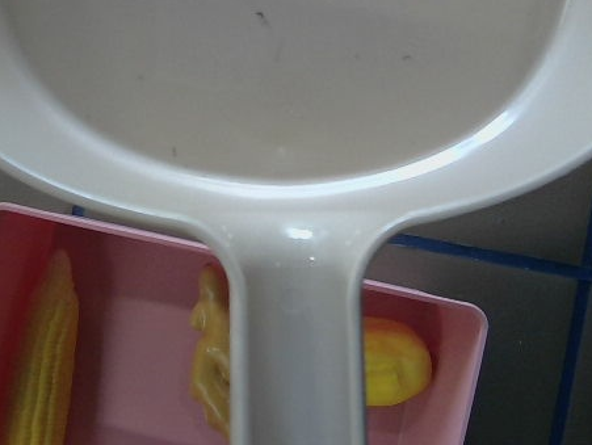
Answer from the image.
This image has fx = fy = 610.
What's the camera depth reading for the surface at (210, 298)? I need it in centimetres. 46.4 cm
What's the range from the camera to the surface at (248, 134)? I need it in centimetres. 18.1 cm
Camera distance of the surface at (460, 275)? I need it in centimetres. 48.5 cm
